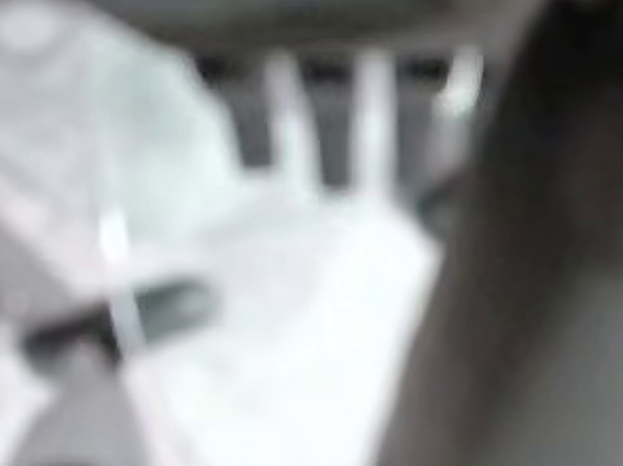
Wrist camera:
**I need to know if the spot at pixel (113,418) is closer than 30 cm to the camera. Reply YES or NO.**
NO

